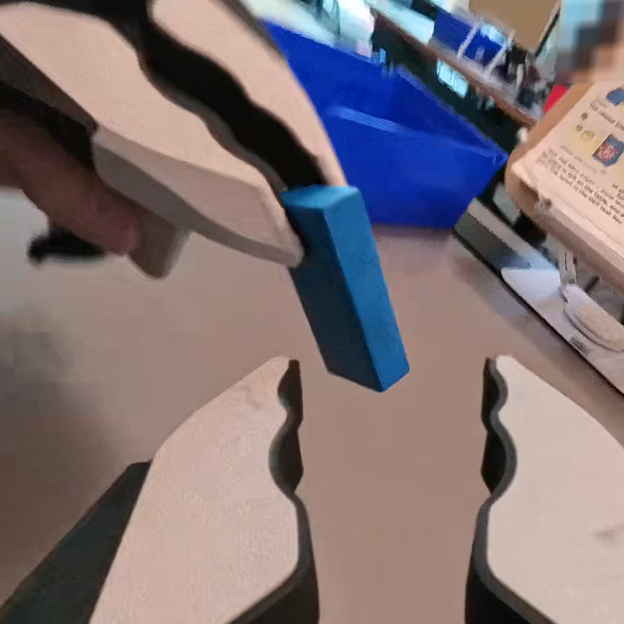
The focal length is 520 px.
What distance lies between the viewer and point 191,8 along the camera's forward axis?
0.596 feet

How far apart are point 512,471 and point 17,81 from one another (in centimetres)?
14.2

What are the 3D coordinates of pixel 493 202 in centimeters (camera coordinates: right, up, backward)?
(78.7, 43.8, -219.2)

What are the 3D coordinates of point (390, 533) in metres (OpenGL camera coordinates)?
(0.043, -0.118, -0.255)

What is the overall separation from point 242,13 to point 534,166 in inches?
16.22

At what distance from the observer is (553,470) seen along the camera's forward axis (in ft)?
0.267

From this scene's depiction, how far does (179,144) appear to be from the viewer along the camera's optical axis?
0.147m

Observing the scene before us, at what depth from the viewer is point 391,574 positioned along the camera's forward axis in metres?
0.236

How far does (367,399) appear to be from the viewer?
1.104 feet

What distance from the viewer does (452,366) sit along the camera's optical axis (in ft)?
1.342

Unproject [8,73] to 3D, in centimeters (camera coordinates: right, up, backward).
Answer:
(-6.7, 5.2, -14.5)

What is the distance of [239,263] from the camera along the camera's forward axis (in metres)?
0.410

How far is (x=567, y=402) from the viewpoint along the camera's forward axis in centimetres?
10.0

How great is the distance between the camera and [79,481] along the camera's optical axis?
228 mm

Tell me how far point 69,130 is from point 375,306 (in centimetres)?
8.7
